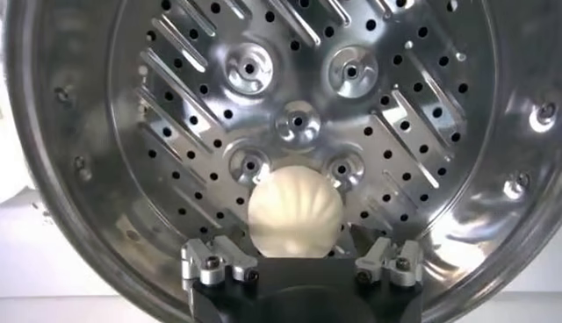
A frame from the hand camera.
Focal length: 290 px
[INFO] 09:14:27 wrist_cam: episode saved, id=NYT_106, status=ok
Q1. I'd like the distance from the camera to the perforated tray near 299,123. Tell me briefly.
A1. Looks like 217 mm.

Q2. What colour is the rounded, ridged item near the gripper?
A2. Creamy white

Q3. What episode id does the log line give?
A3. The episode id is NYT_106.

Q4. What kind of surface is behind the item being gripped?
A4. Shiny metal with holes and slots

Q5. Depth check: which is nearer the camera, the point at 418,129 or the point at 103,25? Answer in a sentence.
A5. The point at 103,25 is nearer the lens.

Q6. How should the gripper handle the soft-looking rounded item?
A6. Close the fingers gently around its sides so it isn't squashed or dented.

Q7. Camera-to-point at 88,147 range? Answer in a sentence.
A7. The depth is 194 mm.

